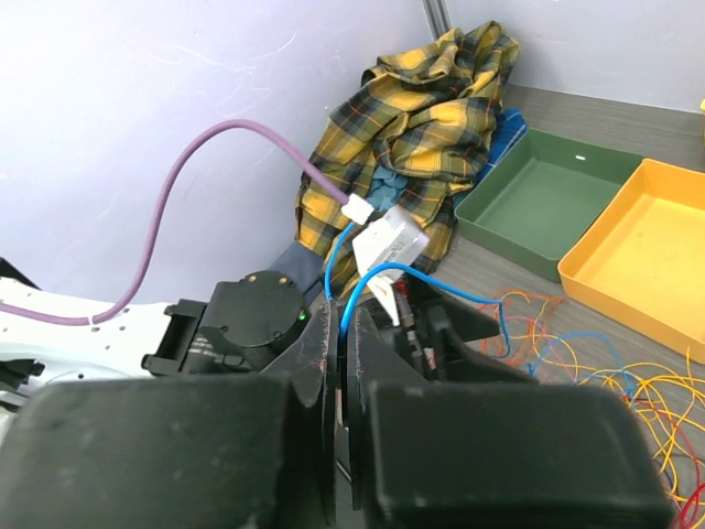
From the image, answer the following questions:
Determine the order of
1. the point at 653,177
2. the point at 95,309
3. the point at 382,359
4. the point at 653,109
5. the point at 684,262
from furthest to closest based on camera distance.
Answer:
the point at 653,109, the point at 653,177, the point at 684,262, the point at 95,309, the point at 382,359

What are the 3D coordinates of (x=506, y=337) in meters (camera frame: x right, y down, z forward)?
(0.197, 0.096, 0.559)

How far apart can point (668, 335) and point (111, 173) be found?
2.462 feet

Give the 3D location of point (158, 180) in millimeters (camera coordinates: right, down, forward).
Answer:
(-311, -133, 680)

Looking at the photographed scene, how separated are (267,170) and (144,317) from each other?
0.489 metres

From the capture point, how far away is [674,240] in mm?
546

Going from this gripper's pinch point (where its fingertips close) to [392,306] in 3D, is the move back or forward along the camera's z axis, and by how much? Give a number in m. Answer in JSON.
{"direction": "forward", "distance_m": 0.155}

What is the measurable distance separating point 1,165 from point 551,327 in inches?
29.24

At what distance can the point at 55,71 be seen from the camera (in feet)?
1.792

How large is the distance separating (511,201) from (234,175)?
473mm

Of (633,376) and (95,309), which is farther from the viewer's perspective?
(633,376)

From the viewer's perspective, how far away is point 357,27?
0.775m

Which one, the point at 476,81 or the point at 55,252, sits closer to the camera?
the point at 55,252

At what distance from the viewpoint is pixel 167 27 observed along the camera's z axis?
1.966ft

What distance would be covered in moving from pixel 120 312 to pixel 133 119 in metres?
0.386

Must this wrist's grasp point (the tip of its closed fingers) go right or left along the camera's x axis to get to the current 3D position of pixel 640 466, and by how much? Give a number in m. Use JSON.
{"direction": "right", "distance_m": 0.023}

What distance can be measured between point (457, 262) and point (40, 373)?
543 mm

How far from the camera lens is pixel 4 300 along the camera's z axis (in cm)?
36.5

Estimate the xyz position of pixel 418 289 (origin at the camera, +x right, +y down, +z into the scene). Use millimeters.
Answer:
(53, 21, 360)

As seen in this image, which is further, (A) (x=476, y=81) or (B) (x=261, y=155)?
(B) (x=261, y=155)

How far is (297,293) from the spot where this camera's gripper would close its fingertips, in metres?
0.135

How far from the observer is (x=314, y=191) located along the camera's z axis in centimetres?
73.1

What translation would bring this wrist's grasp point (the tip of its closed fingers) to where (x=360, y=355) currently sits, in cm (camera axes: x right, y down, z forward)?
(0.4, 0.2, -5.4)

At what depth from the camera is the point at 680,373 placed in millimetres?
469

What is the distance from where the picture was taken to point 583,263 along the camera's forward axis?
0.575m

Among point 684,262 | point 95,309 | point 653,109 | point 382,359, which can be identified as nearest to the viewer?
point 382,359

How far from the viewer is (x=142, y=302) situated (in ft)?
2.467
